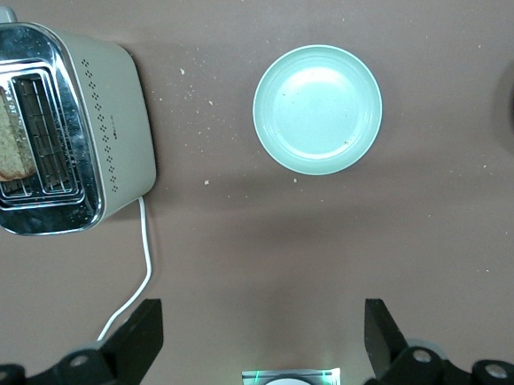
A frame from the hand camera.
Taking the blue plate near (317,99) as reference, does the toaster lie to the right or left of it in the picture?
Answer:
Left
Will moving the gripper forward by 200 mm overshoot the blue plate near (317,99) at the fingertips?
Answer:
No
